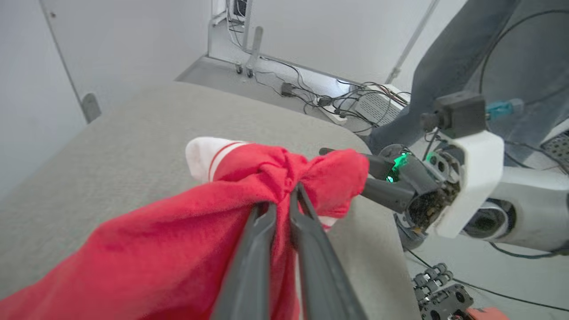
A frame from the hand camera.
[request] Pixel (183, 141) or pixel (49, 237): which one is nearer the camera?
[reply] pixel (49, 237)
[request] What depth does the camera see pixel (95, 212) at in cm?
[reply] 22.8
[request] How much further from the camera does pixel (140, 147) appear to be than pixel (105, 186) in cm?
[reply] 5.5
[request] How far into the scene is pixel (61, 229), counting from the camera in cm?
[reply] 20.8
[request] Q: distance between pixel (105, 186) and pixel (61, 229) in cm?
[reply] 5.9
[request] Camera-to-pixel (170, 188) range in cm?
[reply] 26.9
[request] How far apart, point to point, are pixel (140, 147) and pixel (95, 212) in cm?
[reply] 10.8
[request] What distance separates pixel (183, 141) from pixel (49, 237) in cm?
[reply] 18.5
